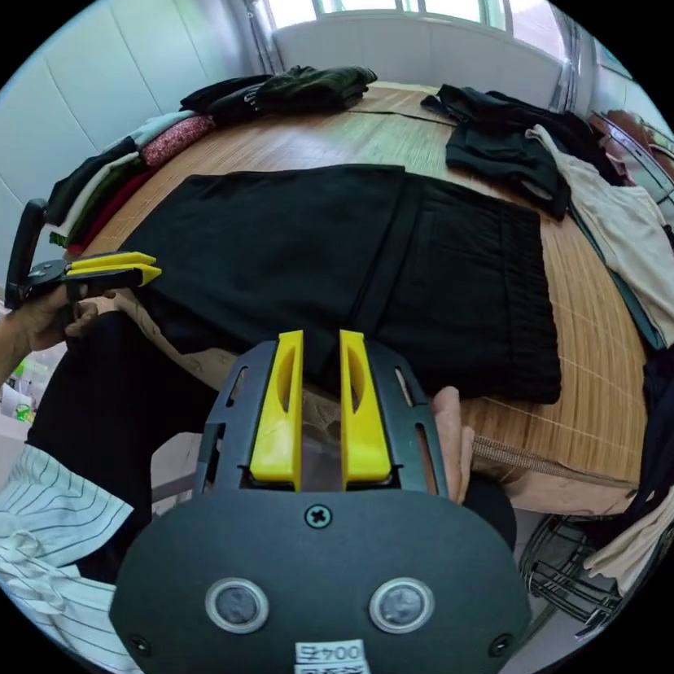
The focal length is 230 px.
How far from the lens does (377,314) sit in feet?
0.561

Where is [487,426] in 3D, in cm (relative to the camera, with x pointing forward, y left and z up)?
(14.2, -11.5, -6.6)

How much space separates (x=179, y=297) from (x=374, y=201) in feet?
0.734

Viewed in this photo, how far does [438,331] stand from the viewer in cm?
16.3

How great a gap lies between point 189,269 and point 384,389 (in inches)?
9.36

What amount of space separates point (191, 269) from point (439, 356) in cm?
25.2

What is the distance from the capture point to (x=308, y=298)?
0.179 meters

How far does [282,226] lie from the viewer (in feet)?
0.717

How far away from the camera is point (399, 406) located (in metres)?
0.078

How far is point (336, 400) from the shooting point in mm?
166

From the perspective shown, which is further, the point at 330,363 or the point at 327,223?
the point at 327,223

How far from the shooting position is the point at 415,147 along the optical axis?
322mm

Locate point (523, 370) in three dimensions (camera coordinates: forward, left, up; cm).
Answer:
(13.4, -13.7, -2.4)

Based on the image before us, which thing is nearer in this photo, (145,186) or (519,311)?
(519,311)

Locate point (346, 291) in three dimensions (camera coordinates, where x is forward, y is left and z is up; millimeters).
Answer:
(179, -8, 37)

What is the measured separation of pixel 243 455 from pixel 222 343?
0.141m

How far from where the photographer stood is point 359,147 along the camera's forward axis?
33.0 cm

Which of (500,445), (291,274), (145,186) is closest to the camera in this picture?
(500,445)

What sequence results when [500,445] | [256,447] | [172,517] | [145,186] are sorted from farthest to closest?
[145,186] → [500,445] → [256,447] → [172,517]

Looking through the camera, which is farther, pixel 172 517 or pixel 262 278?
pixel 262 278

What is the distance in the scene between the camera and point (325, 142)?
35.3cm

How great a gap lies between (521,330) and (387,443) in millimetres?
157
